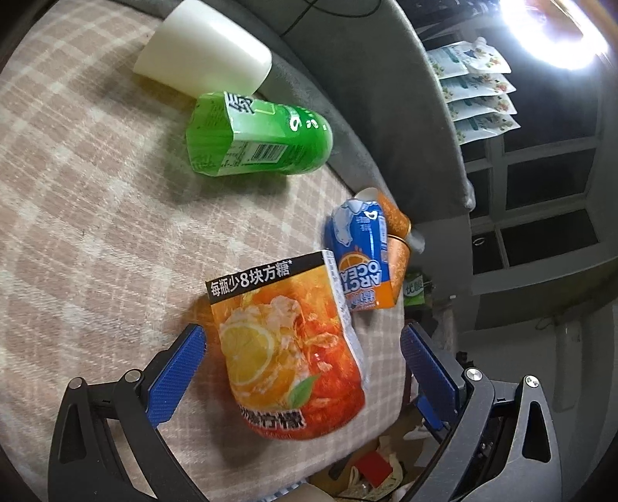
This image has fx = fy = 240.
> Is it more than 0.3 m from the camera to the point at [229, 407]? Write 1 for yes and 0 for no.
0
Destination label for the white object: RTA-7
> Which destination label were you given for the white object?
The destination label for the white object is RTA-7.
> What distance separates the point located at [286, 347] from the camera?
~0.103 m
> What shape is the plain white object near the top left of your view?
It is roughly cylindrical.
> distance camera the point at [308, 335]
~0.105 m
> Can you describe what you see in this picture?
My gripper's two blue-padded fingers are open around an orange drink-labelled object on a checked tablecloth, with a green item, a white cylinder and a blue-and-orange item further away.
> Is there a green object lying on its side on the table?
Yes, there is.
